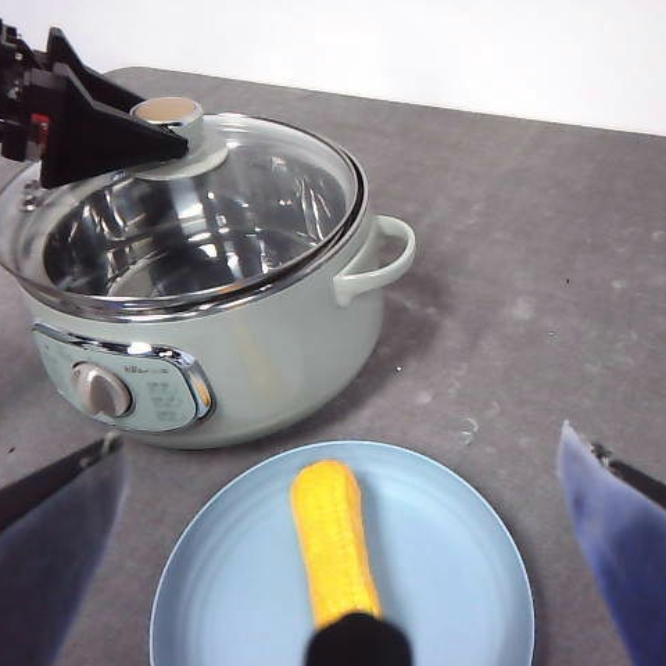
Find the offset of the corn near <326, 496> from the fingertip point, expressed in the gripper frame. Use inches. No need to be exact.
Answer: left 0 inches, down 6 inches, forward 7 inches
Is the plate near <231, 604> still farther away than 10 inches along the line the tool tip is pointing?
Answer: no
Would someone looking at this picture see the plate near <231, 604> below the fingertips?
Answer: yes
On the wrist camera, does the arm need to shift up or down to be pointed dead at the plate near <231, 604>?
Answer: down
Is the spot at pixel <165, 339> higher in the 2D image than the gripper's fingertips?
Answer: yes
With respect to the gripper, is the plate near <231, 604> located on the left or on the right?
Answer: left
